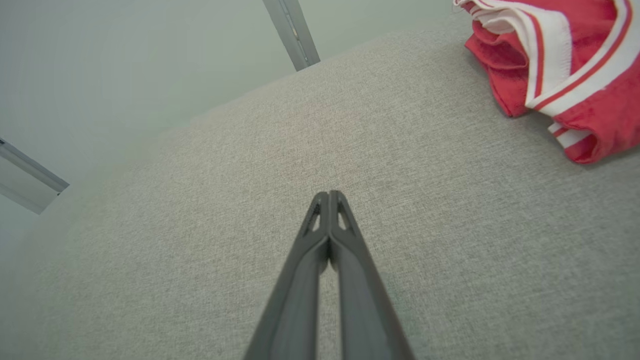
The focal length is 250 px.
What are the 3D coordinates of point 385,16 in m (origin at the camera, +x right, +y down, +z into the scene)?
(0.166, -0.416, 0.620)

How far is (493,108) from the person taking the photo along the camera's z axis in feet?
0.618

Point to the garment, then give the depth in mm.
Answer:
(557, 58), 146 mm

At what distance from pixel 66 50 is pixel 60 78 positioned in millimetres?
94

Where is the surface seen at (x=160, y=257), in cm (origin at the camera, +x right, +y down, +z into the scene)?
(-14.4, 7.0, 22.1)

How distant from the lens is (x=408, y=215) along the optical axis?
0.161 m

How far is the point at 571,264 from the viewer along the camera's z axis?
0.118 m

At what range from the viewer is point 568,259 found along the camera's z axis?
0.391ft

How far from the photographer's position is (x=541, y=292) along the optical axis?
11.6 cm

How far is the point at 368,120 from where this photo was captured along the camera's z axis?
0.231m

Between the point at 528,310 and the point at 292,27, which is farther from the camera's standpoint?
the point at 292,27

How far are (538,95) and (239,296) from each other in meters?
0.238

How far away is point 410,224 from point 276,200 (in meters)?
0.108

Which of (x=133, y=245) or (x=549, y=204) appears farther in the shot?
(x=133, y=245)

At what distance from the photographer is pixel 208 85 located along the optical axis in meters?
0.701

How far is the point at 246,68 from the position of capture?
2.227 ft

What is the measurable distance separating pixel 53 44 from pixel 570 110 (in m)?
0.989

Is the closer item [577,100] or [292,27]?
[577,100]
